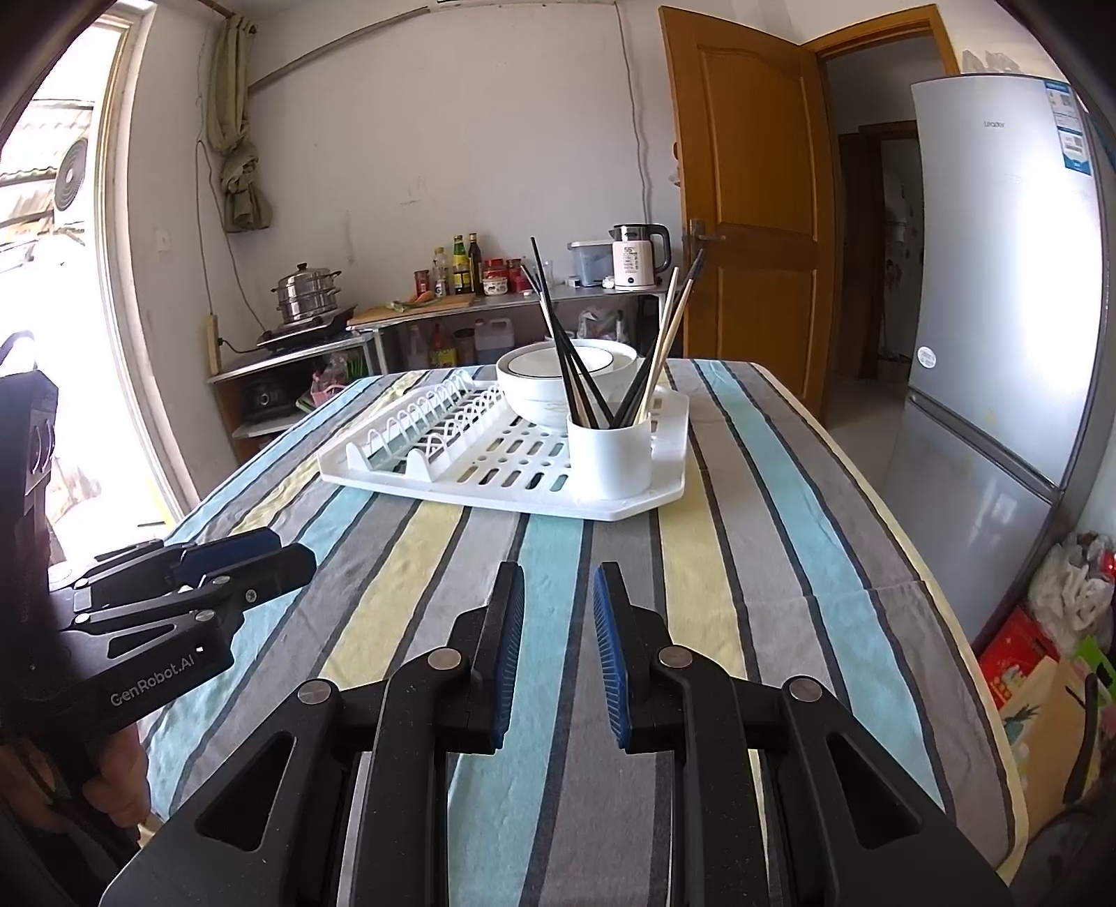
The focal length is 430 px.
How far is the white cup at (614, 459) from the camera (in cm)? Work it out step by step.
Physical size ≈ 6.5 cm
Edges: (570, 459), (651, 459)
Size in pixels = 651 − 570 = 81 px
Depth = focal length × physical size ÷ size in pixels = 430 × 6.5 ÷ 81 = 34.5 cm
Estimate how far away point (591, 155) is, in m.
1.48
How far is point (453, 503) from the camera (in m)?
0.36
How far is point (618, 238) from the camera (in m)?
1.34
